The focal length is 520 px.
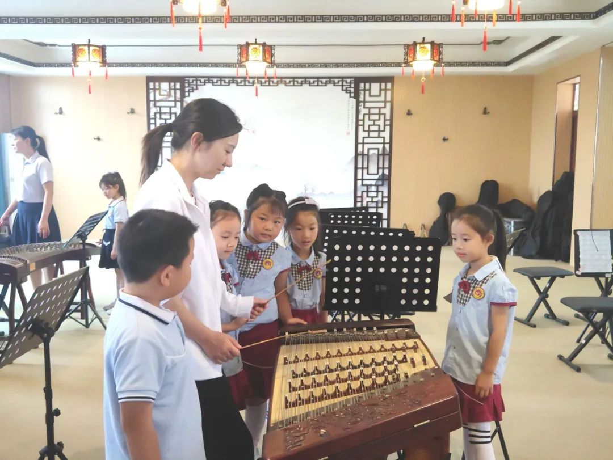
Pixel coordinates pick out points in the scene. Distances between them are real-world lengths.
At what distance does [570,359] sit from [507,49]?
5.75 m

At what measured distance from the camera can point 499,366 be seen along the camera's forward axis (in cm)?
189

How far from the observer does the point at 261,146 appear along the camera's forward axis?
340 inches

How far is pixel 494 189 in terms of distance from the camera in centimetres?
837

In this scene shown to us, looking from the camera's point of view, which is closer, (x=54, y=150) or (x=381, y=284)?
(x=381, y=284)

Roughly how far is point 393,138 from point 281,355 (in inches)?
293

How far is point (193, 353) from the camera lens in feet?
4.37

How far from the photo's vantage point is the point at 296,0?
5305mm

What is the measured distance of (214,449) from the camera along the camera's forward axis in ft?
4.50

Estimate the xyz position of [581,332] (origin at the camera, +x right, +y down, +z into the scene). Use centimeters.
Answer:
(224, 83, 423)

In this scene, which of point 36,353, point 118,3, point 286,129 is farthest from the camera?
point 286,129

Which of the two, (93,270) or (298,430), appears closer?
(298,430)

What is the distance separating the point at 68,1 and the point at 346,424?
5.72 meters

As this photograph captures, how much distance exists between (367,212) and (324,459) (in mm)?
3182

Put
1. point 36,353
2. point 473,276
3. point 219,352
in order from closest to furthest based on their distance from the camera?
point 219,352, point 473,276, point 36,353

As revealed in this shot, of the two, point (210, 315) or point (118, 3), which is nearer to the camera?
point (210, 315)

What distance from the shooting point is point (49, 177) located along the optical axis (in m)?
4.58

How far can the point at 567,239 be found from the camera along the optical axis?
23.4 feet

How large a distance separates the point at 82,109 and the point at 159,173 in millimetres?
8193

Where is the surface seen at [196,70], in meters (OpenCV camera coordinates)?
(-1.76, -2.55, 8.26)

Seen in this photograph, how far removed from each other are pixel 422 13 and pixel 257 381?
183 inches

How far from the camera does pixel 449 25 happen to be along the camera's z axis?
5.45m

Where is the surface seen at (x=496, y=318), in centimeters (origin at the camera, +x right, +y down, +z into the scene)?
(68, 32, 184)
